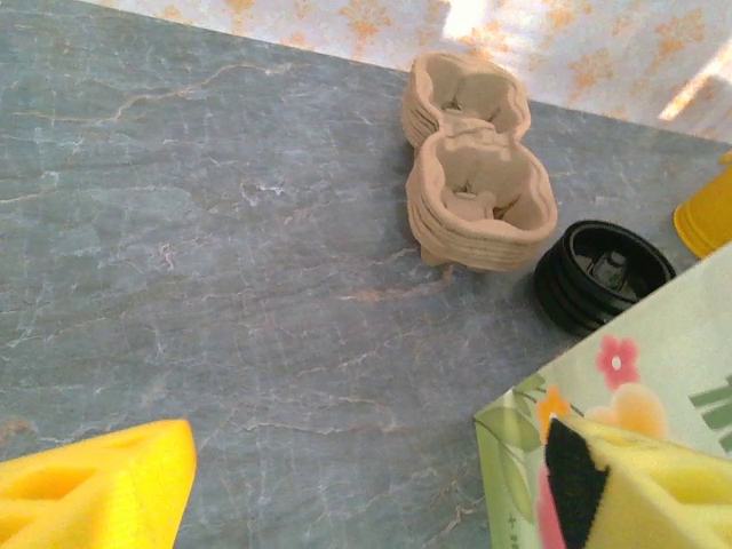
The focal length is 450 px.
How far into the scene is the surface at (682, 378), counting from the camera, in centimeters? 16.2 cm
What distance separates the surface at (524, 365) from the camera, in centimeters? 35.2 cm
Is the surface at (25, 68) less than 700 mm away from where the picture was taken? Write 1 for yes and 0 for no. 1
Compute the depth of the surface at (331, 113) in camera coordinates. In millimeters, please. 461 mm
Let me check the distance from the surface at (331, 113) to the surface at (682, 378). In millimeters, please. 390 mm
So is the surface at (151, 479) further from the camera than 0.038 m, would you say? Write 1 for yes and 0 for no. 1
